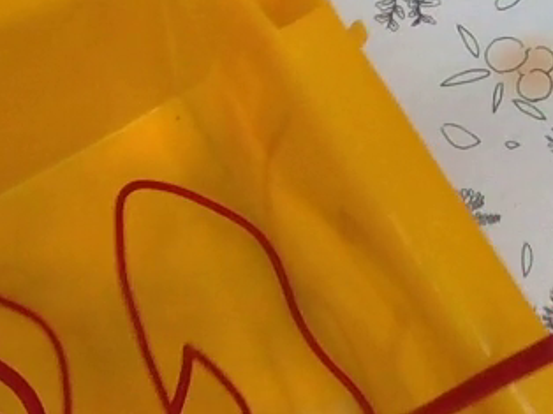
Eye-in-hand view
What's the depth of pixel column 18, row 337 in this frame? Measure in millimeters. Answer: Close to 145 millimeters.
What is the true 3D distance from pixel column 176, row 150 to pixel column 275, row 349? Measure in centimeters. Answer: I get 5.0 centimeters.
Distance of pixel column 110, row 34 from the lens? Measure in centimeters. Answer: Close to 11.5 centimeters.
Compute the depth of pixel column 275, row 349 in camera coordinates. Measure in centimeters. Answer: Maybe 14.9 centimeters.
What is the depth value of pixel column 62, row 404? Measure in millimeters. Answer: Around 143 millimeters.
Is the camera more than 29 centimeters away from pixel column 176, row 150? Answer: No
